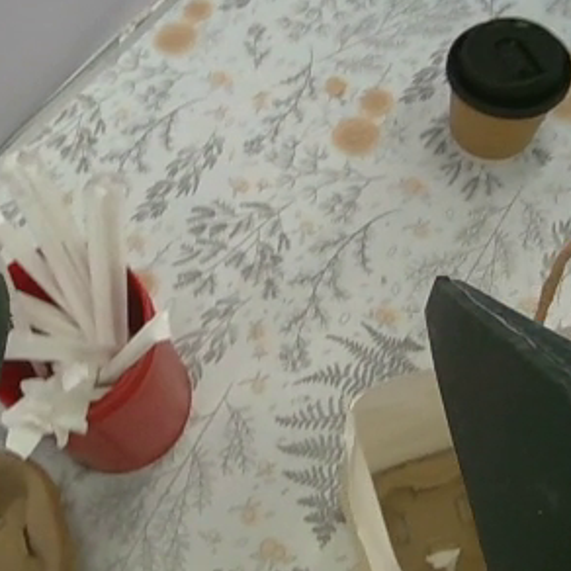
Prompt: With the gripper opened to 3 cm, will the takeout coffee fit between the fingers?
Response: No

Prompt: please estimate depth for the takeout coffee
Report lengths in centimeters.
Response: 53.8 cm

